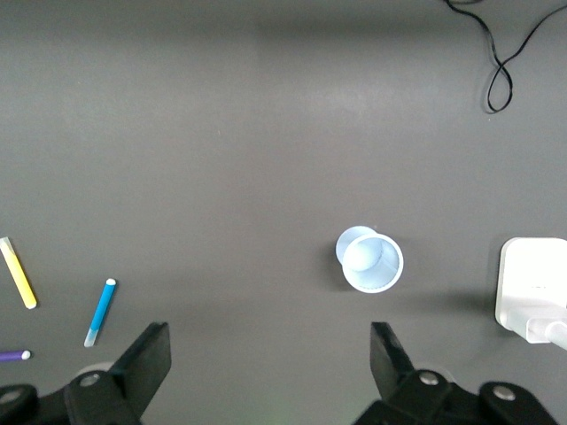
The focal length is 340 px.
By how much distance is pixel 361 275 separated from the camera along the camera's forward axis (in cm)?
56.4

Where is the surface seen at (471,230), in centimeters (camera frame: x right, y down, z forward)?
(32.6, 2.9, 59.7)

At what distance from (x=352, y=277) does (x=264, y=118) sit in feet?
0.965

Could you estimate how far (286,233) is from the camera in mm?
595

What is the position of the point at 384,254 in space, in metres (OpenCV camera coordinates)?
(0.165, 0.068, 0.574)

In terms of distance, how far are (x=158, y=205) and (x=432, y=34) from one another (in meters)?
0.535

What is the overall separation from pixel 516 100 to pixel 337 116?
300 millimetres

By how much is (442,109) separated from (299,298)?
1.328ft

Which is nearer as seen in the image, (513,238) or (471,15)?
(471,15)

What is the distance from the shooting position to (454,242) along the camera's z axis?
0.600 m

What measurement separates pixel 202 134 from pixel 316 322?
387 mm

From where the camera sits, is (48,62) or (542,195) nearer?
(48,62)

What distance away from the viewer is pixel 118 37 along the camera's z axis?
1.790 feet

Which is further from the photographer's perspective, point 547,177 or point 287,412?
point 287,412

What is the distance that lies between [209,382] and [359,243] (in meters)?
0.380

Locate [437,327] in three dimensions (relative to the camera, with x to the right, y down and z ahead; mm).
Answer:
(277, 208, 623)

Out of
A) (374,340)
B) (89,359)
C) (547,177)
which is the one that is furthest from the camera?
(89,359)

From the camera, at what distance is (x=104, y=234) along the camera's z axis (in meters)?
0.593

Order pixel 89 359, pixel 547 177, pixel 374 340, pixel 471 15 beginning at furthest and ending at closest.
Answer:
1. pixel 89 359
2. pixel 547 177
3. pixel 471 15
4. pixel 374 340

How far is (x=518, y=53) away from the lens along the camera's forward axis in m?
0.554

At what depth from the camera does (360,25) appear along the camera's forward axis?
21.51 inches

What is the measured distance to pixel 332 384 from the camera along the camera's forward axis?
639 mm

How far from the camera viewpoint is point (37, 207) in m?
0.585
